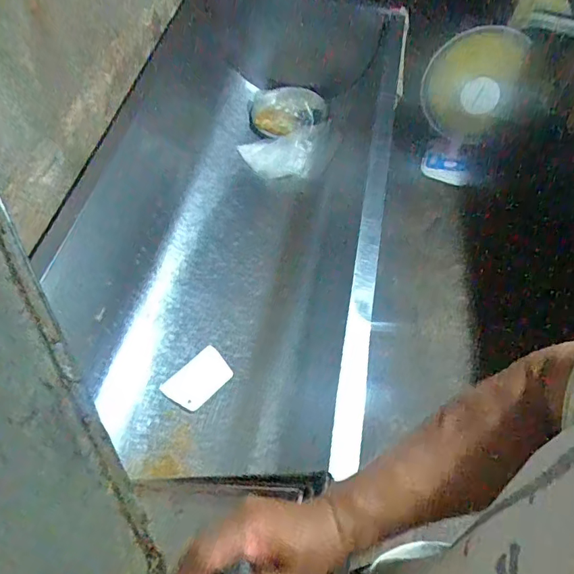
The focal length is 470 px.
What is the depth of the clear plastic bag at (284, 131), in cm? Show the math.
Edge pixels: (284, 86), (284, 177)
True size: about 23.5 cm
Apparent size = 177 - 86 = 91 px
Depth = focal length * true size / apparent size = 470 * 23.5 / 91 = 121.4 cm
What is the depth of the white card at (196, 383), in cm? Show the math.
Edge pixels: (171, 401), (223, 357)
True size: about 13.2 cm
Apparent size = sqrt((223 - 171)^2 + (401 - 357)^2) = 68 px
Depth = focal length * true size / apparent size = 470 * 13.2 / 68 = 91.2 cm
